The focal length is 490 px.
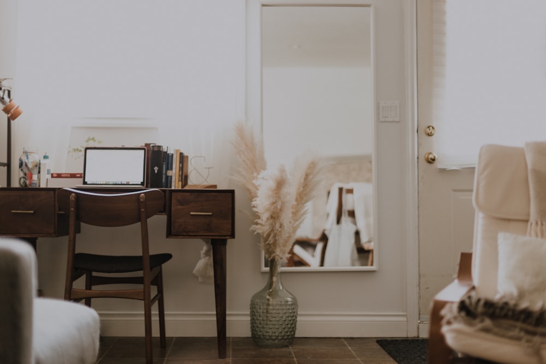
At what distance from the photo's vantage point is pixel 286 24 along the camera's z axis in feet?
8.89

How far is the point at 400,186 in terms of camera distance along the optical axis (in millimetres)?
2701

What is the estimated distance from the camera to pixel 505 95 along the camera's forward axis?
2.65 m

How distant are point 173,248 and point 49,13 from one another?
1.42 metres

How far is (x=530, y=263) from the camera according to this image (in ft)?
4.62

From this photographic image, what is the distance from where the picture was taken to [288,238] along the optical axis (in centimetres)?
244

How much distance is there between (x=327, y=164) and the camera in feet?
8.68

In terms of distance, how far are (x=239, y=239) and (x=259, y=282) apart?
0.26 m

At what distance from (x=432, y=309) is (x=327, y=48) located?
1.79 meters

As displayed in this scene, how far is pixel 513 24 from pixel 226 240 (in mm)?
1924

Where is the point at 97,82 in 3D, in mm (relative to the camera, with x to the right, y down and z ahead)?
(-950, -538, 2664)

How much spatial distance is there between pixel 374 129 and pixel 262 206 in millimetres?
809

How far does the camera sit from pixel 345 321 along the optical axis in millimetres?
2664

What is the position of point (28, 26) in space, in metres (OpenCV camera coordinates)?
(-1.29, -0.82, 2.60)

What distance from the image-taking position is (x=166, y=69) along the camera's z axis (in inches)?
104

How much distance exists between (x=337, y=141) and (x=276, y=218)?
623 millimetres

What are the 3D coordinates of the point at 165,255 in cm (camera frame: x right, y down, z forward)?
(-51, 35, 233)

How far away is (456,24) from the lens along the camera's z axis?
2682 mm
